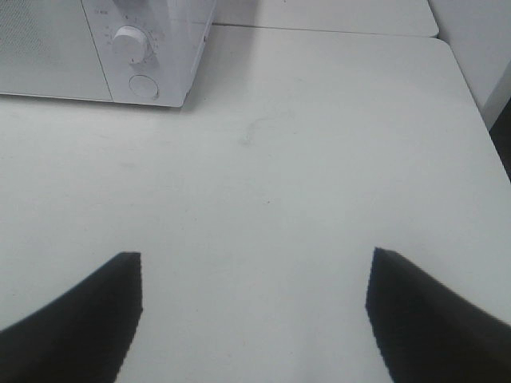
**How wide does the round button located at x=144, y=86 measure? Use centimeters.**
3.6

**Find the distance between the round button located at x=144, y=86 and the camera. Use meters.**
0.501

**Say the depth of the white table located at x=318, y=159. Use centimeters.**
49.1

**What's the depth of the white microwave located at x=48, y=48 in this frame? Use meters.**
0.474

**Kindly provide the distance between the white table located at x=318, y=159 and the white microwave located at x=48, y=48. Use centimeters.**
34.8

